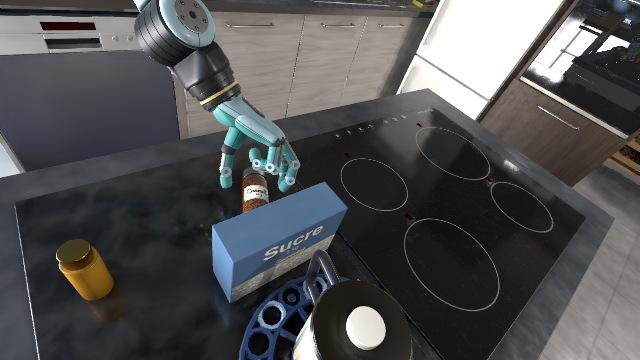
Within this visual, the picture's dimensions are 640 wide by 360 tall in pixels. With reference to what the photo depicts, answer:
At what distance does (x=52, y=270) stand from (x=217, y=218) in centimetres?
20.4

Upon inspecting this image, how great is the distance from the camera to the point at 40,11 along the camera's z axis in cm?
89.6

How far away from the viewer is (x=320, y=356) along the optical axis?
25.5cm

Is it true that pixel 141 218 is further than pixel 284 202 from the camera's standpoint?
Yes

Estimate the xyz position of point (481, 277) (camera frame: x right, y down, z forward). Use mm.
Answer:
(286, 173, 515)

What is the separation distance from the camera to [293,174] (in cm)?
48.2

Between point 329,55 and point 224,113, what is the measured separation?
4.919ft

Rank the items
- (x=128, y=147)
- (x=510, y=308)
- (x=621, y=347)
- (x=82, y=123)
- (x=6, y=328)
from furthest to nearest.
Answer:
(x=621, y=347), (x=128, y=147), (x=82, y=123), (x=510, y=308), (x=6, y=328)

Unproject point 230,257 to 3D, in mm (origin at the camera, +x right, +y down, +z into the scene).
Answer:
(-96, 83, 312)

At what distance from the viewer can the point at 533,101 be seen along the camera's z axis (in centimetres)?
159.9

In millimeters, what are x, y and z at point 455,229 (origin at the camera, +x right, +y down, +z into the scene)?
(271, 99, 583)

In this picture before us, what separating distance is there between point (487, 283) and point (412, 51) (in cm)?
212.0

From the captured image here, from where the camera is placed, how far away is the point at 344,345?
26.5cm

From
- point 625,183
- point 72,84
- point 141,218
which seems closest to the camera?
point 141,218

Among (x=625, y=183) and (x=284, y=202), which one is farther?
(x=625, y=183)

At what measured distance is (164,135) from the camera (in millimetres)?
1435

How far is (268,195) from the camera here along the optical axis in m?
0.527

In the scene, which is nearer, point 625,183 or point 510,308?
point 510,308

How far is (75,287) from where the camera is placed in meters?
0.325

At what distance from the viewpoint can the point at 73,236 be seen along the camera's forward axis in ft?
1.294

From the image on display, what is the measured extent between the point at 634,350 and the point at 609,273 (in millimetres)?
540

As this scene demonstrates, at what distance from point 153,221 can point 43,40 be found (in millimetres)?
957

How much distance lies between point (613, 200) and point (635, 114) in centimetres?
188.1
